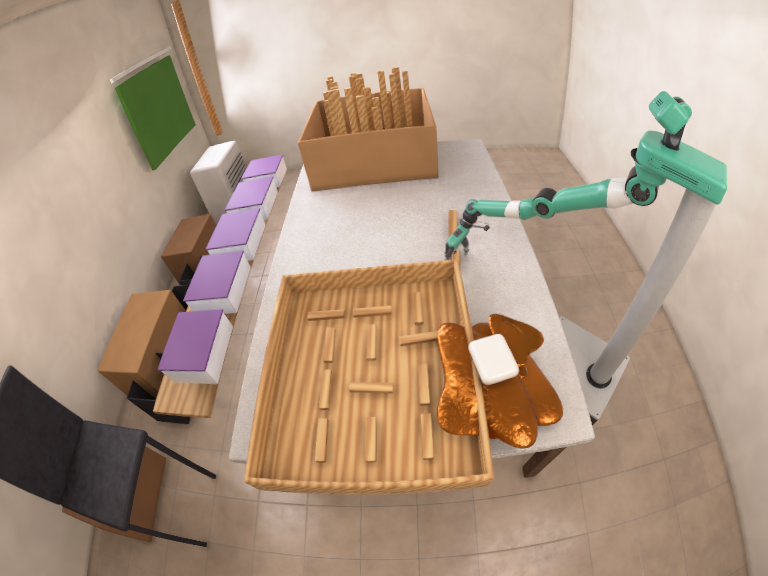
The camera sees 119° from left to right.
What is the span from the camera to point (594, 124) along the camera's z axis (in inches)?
116.59

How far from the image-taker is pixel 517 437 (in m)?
1.08

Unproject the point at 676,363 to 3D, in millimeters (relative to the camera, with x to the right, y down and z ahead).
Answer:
(2031, 524, 1961)

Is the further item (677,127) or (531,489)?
(531,489)

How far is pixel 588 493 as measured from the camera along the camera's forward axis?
62.10 inches

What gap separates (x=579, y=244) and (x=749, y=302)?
1.58 metres

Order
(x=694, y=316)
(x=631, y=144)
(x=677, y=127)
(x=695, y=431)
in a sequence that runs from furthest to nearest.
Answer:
(x=631, y=144) → (x=694, y=316) → (x=695, y=431) → (x=677, y=127)

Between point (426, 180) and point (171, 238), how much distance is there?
7.549 feet

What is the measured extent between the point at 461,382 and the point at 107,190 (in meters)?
2.84

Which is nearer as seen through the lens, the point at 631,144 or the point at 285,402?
the point at 285,402

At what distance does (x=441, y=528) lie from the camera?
1604 millimetres

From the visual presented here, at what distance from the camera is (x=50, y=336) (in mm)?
1649

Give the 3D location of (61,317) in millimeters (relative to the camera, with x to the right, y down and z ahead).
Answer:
(-2116, 194, 1763)

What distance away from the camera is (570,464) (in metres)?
1.71

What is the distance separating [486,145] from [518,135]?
0.41m

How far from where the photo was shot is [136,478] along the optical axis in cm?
122.6

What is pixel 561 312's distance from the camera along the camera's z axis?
239.6 cm

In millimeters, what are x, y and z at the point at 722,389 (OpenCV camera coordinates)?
(2135, 640, 1566)

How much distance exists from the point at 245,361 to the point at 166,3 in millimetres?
3671

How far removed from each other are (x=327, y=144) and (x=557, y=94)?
9.614 ft

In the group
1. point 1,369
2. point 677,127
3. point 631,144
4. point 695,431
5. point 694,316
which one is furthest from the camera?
point 631,144

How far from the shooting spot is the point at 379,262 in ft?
6.09

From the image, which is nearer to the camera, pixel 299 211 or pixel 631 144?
pixel 299 211
